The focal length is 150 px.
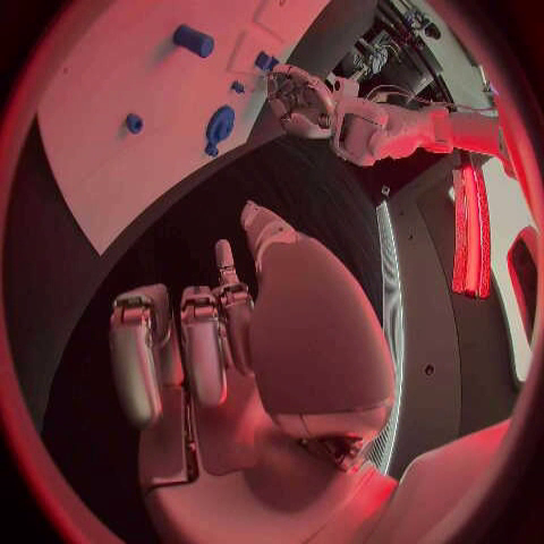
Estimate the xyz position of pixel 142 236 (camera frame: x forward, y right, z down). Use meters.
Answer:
(0.234, -0.243, -0.056)

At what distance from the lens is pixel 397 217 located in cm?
173.6

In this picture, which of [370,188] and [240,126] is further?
[370,188]

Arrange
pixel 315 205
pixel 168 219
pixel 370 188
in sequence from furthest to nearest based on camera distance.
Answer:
pixel 370 188 > pixel 315 205 > pixel 168 219

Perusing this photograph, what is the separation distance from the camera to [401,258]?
141.7cm

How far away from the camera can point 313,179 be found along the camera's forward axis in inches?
50.49

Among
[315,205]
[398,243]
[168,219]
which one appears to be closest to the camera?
[168,219]

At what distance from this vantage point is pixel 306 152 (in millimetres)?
1395

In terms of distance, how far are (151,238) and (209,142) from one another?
185mm

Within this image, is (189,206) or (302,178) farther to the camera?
(302,178)

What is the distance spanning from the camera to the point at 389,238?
1699 mm

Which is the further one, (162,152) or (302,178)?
(302,178)

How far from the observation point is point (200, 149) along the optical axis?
221 mm

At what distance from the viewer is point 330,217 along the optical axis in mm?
1248

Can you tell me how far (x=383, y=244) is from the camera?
173.2 cm

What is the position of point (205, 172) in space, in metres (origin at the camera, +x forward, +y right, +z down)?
(0.317, -0.148, -0.190)

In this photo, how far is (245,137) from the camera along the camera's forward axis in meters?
0.338

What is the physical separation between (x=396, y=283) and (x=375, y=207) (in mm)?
1424

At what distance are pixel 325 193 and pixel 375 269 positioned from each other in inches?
35.59

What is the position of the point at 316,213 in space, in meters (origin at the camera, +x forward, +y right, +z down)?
(1.151, 0.392, -0.376)

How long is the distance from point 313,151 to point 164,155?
178.7 centimetres

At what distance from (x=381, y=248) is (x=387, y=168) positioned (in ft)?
3.855

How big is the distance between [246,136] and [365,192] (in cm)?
256.2
